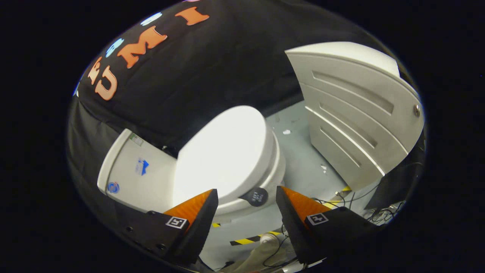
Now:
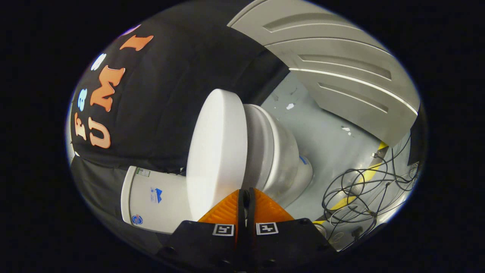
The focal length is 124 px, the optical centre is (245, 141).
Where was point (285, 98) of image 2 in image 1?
[285, 123]
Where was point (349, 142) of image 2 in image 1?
[321, 178]
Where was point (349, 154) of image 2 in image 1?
[317, 186]
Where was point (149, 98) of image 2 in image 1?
[171, 73]
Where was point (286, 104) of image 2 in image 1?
[284, 128]
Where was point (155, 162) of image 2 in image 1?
[142, 133]
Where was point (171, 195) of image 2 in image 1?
[157, 172]
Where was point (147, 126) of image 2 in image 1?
[155, 97]
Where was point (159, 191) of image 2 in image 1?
[146, 164]
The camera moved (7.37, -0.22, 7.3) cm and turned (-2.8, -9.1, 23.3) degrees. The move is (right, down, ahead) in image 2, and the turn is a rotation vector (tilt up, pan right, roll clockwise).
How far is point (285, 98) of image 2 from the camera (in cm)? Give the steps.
In image 1: (285, 123)
Lens distortion: too large to triangulate
Depth ≈ 79.6 cm
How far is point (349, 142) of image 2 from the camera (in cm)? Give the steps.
In image 1: (321, 178)
Lens distortion: too large to triangulate
Depth ≈ 40.6 cm
